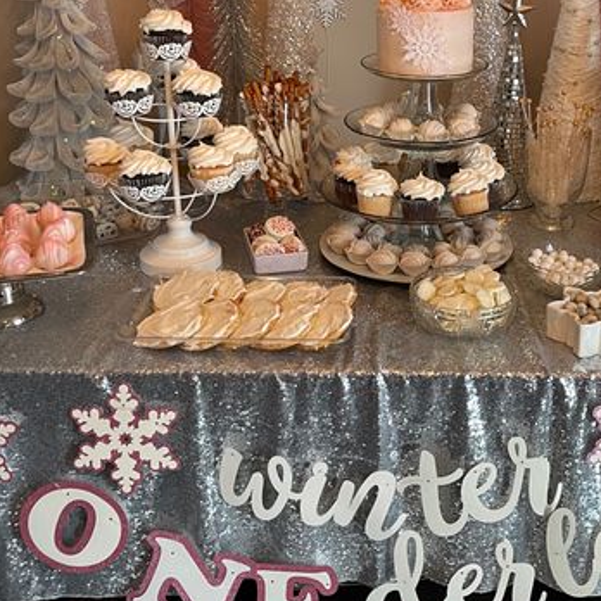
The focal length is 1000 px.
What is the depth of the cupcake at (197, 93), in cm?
158.1
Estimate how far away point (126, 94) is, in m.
1.528
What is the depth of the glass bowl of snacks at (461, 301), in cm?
147.1
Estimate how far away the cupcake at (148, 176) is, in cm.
156.3
